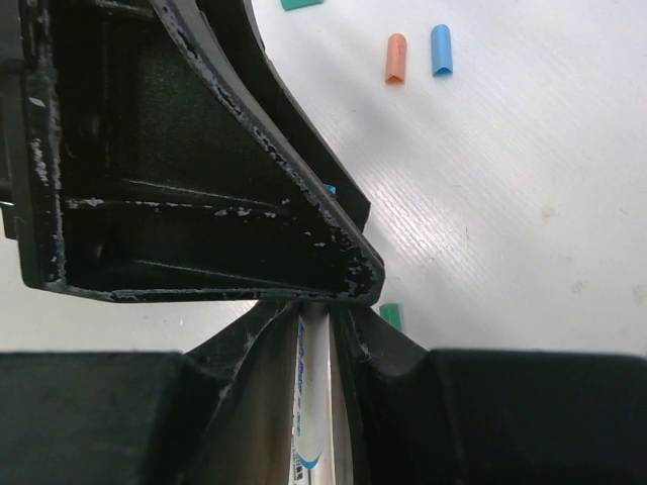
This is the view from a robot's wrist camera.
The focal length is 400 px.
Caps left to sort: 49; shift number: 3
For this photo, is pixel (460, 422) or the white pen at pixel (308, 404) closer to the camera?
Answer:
Pixel (460, 422) is closest.
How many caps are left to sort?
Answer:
There are 49 caps left to sort.
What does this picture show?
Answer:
A black gripper is seen up close above a pale surface, with a white pen-like object at its fingers and a few small colored pieces scattered around.
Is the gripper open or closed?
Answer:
The gripper looks closed, with its fingers almost together.
